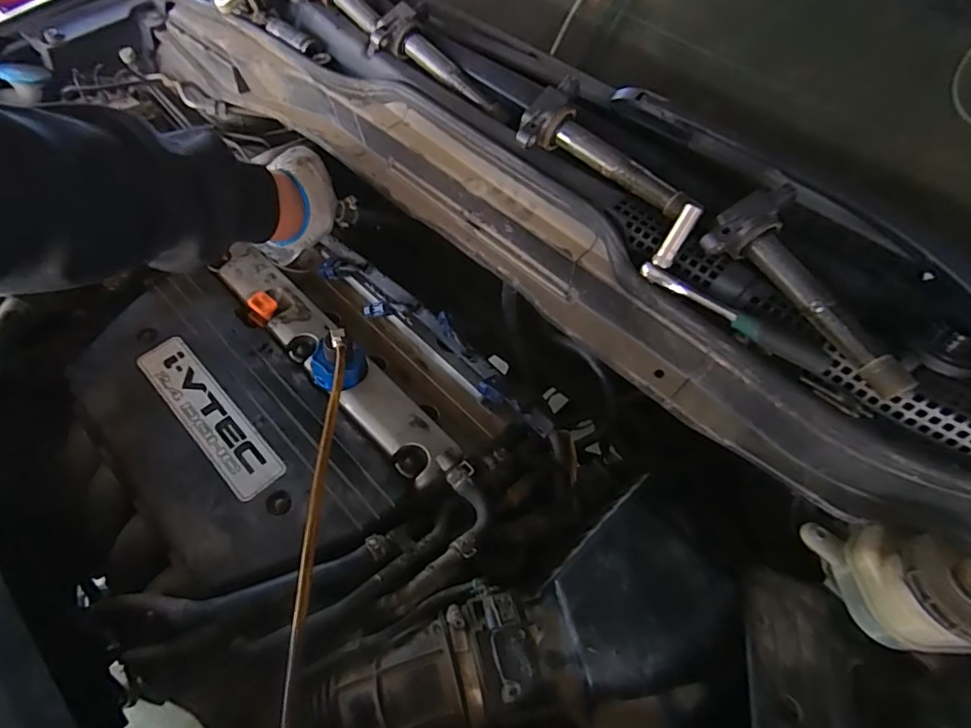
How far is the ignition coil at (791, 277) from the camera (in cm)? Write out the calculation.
Edges: (716, 217), (915, 383)
Real size ≈ 18.4 cm
Size in pixels = sqrt((915 - 716)^2 + (383 - 217)^2) = 259 px
Focal length ≈ 540 px
Distance = focal length * real size / size in pixels = 540 * 18.4 / 259 = 38.4 cm
